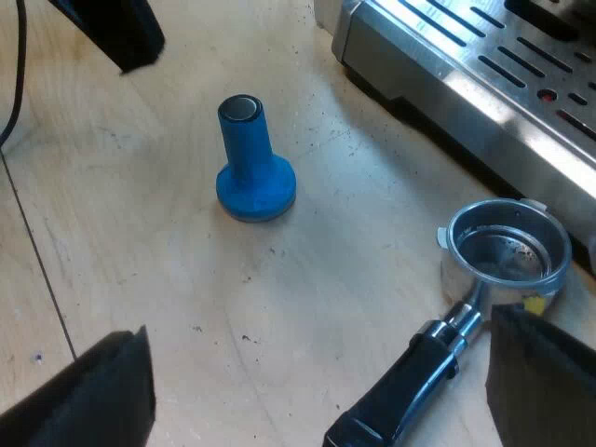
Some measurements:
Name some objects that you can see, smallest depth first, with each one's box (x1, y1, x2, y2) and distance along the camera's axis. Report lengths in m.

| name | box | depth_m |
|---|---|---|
| portafilter with black handle | [323, 198, 572, 447] | 0.305 |
| silver espresso machine | [315, 0, 596, 273] | 0.328 |
| blue coffee tamper | [216, 95, 296, 222] | 0.339 |

